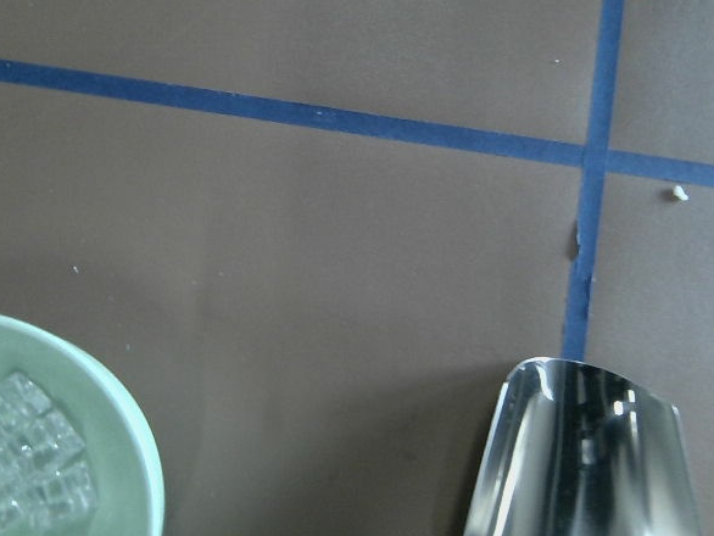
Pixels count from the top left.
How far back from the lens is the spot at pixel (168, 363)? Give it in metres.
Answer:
The depth is 0.237 m.
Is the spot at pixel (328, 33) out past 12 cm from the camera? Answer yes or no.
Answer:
Yes.
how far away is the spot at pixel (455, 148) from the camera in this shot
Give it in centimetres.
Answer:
The camera is 25.0 cm from the spot at pixel (455, 148).
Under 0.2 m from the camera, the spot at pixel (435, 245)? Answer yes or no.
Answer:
No.
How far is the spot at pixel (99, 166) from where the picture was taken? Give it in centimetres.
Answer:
24.4 cm from the camera.
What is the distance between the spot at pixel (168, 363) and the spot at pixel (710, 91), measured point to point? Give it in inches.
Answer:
About 10.6 in apart.
